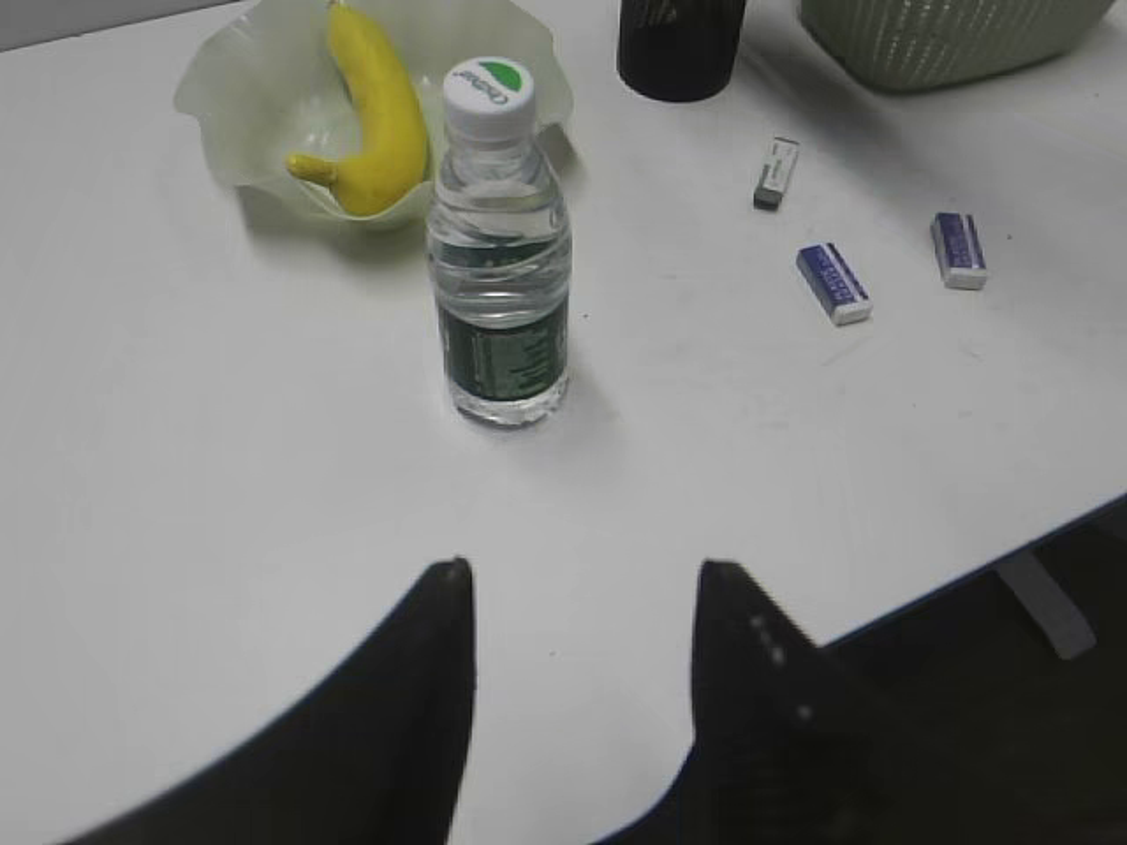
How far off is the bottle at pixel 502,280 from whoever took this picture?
325 mm
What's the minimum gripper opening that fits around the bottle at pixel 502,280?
54 mm
